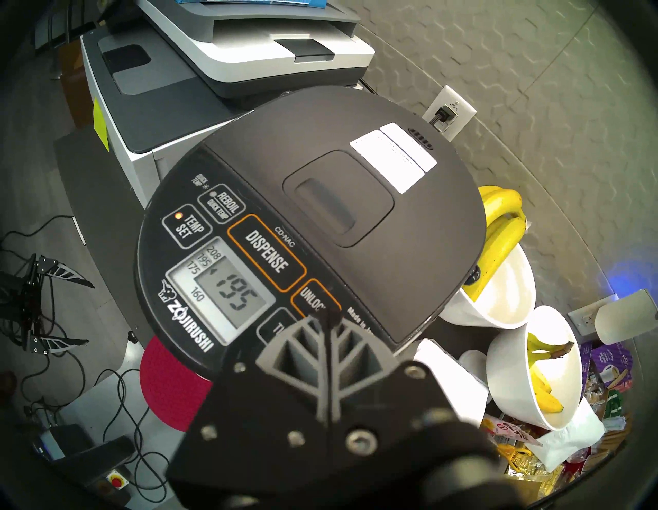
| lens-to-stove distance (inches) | Not in frame |
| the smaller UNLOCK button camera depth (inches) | 4.8 |
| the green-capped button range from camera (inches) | Green-capped button not found |
